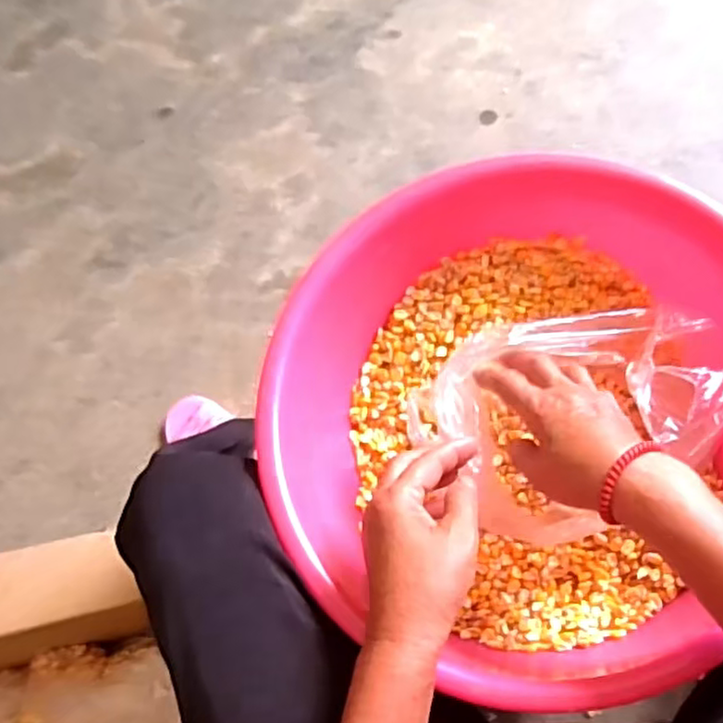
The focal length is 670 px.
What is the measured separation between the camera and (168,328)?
0.988 m

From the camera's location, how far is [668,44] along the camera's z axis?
104.4cm

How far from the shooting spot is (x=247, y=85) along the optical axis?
1.114 m

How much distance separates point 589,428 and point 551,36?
86.8 cm

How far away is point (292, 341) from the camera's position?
1.525 ft

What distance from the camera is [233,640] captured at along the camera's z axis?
35.8cm

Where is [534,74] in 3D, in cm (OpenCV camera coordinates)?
(26.5, -40.2, 105.3)

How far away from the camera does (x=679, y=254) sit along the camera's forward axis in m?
0.481

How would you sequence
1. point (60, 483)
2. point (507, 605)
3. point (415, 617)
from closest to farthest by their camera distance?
point (415, 617) → point (507, 605) → point (60, 483)

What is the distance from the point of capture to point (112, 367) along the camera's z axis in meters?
0.970

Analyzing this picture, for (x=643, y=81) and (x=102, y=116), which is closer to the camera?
(x=643, y=81)

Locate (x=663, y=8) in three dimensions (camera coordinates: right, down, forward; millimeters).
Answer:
(467, -516, 1078)

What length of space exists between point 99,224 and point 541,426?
839 mm

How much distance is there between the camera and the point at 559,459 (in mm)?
373

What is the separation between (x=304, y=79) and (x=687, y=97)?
55.6 centimetres

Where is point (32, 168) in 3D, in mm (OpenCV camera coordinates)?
(-437, -244, 1101)

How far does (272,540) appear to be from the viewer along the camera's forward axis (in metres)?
0.401

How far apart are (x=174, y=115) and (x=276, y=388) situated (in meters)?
0.778

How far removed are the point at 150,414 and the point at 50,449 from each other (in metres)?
0.178

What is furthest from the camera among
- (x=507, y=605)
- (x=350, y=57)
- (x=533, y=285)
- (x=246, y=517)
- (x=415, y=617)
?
(x=350, y=57)

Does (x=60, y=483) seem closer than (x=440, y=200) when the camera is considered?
No

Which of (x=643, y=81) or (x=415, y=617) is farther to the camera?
(x=643, y=81)

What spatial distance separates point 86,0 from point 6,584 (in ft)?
3.149
